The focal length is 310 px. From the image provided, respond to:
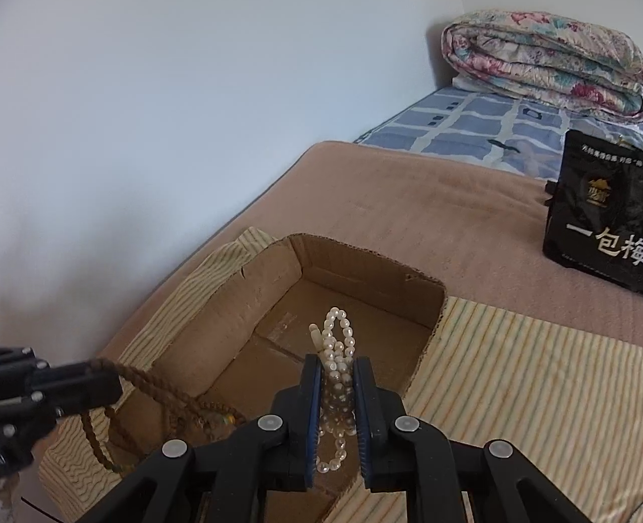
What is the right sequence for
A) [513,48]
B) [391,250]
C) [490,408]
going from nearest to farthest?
[490,408], [391,250], [513,48]

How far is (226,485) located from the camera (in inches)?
2.03

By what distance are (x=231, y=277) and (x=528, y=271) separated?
0.300m

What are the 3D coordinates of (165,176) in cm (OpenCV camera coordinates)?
(-21.5, -12.0, 37.7)

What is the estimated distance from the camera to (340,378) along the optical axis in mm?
109

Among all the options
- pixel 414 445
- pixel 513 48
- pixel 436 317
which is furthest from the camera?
pixel 513 48

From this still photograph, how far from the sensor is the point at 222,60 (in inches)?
14.71

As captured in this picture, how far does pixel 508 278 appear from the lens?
276 mm

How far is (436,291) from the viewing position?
21.7 cm

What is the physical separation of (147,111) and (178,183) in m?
0.116

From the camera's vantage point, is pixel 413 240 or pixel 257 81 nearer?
pixel 413 240

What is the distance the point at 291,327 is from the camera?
0.929 ft

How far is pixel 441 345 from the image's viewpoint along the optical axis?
9.57 inches

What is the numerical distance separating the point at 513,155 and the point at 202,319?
1.831ft

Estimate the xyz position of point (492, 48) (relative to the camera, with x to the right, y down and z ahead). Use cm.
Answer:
(51.7, -67.4, 67.9)

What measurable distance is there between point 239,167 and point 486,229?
374 mm

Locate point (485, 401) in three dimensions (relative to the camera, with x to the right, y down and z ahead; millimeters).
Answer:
(126, 106, 196)

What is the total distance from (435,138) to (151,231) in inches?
21.83

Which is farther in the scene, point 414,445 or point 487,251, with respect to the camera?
point 487,251

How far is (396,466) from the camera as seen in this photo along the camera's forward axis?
0.063 meters

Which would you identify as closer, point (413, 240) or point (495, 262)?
point (495, 262)

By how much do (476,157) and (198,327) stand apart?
0.508 metres

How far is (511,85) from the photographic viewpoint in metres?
0.725
